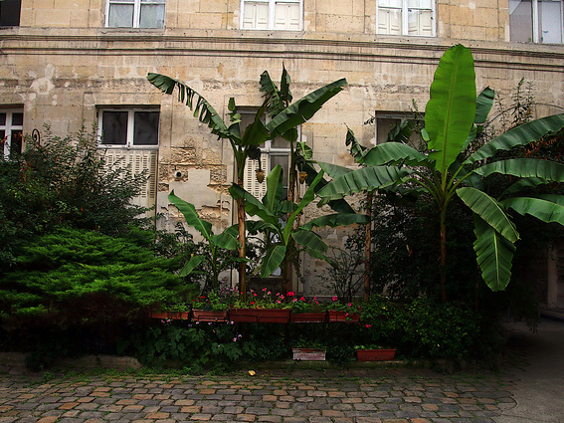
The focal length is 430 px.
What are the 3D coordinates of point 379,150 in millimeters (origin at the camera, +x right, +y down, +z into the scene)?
(1408, -876, 6249)

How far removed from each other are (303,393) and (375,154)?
11.1 ft

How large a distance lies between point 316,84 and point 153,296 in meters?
5.73

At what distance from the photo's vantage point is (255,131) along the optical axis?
6.76 metres

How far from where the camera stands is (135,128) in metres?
9.60

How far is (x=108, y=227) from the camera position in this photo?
716 centimetres

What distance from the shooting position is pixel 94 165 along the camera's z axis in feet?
25.0

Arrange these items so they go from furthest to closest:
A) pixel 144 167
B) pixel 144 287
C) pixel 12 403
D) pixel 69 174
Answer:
pixel 144 167 > pixel 69 174 > pixel 144 287 > pixel 12 403

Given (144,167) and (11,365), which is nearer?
(11,365)

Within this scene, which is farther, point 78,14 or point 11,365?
point 78,14

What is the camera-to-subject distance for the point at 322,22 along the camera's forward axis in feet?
31.1

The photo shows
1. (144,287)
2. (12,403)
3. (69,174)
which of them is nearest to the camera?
(12,403)

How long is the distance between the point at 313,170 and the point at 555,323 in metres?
6.94

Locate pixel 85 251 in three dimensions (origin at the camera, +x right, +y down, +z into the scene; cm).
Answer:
(-282, 57, 621)

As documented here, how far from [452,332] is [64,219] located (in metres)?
6.24

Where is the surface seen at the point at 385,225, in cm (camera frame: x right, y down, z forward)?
(190, 26, 795)

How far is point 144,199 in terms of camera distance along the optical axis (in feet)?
30.6

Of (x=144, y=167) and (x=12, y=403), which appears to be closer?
(x=12, y=403)

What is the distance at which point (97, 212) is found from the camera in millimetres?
7191

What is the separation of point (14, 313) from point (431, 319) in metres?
5.84

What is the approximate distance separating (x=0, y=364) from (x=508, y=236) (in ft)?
23.7

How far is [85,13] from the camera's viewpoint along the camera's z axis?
958 cm

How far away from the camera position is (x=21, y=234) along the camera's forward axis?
6.30 meters
